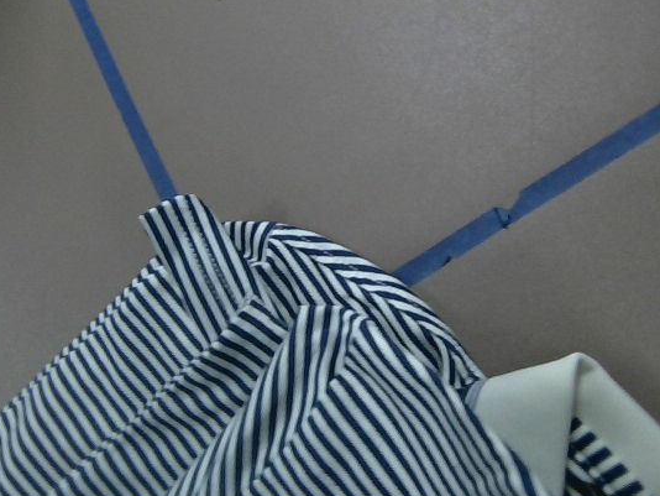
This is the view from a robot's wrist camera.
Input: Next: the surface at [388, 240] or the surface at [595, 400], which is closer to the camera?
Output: The surface at [595, 400].
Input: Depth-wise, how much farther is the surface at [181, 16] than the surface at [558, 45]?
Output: 7.3 centimeters.
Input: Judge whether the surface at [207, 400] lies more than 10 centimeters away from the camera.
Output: Yes.
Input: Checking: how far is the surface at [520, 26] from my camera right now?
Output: 24.9 centimeters.
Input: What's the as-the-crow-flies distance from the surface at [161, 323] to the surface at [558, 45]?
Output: 21.0 centimeters.
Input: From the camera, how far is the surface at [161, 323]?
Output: 25.5 centimeters.
